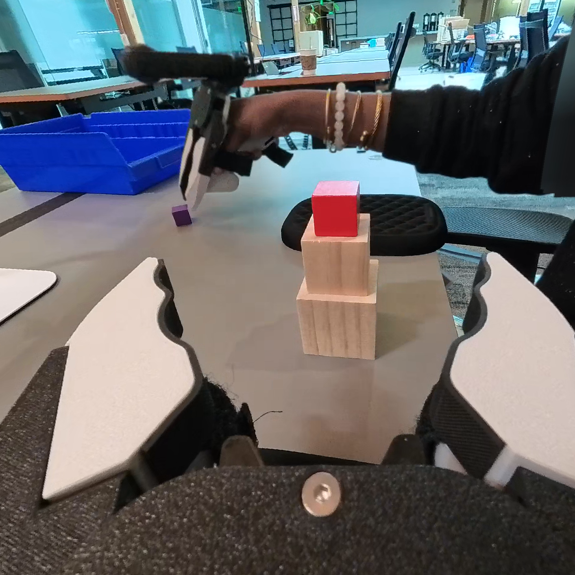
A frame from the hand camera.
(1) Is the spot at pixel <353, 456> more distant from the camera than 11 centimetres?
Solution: Yes.
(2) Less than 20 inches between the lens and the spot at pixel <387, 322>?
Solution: Yes.
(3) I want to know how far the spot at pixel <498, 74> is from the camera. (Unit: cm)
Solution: 393.3 centimetres.
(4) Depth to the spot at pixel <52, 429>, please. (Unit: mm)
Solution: 71 millimetres.
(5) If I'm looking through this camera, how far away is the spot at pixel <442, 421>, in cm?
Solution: 7.3 centimetres.
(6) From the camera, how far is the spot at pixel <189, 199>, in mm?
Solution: 415 millimetres.
